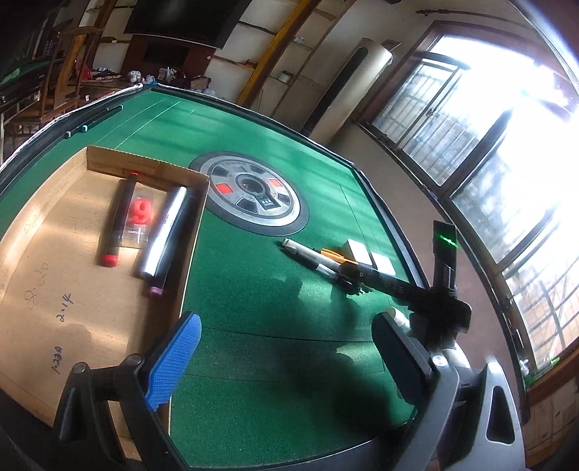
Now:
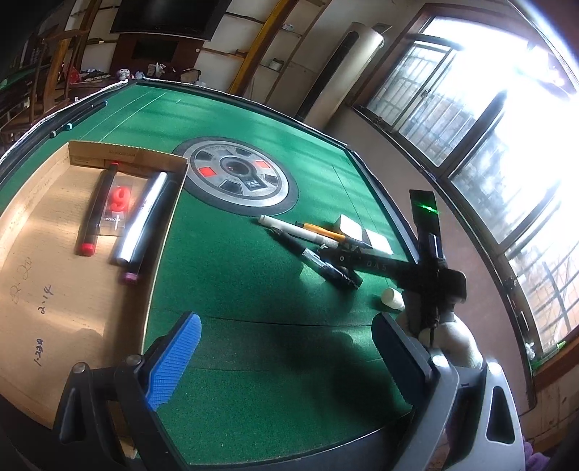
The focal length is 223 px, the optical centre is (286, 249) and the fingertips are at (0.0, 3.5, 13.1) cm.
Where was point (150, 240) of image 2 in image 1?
[174, 255]
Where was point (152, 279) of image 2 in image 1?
[180, 296]
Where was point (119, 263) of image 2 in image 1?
[142, 276]
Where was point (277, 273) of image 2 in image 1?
[290, 291]
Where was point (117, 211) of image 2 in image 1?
[139, 223]
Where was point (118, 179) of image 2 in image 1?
[138, 190]
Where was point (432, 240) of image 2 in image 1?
[446, 271]
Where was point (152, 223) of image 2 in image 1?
[175, 238]
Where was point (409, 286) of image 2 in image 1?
[417, 311]
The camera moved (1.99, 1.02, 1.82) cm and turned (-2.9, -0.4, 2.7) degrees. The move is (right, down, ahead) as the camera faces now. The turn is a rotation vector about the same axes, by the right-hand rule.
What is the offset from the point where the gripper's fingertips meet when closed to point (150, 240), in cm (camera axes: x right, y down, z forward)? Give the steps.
In image 1: (174, 255)
Lens distortion: too large to triangulate
Depth ~ 18.7 cm
Right of the camera ~ -13.1 cm
Down from the camera ~ -1.0 cm
From the fingertips = (right, down, depth) - fingertips = (-13.1, -1.0, 18.7) - (0.0, 3.5, 13.1) = (-13.1, -4.5, 5.6) cm
Would the fingertips close on that exact spot? no
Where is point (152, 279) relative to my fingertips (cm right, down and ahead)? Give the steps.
In image 1: (180, 296)
Lens distortion: too large to triangulate
Depth ~ 14.5 cm
Right of the camera ~ -10.1 cm
Down from the camera ~ 2.3 cm
From the fingertips = (right, down, depth) - fingertips = (-10.1, 2.3, 14.5) - (0.0, 3.5, 13.1) = (-10.1, -1.2, 1.4) cm
Would the fingertips close on that exact spot? no
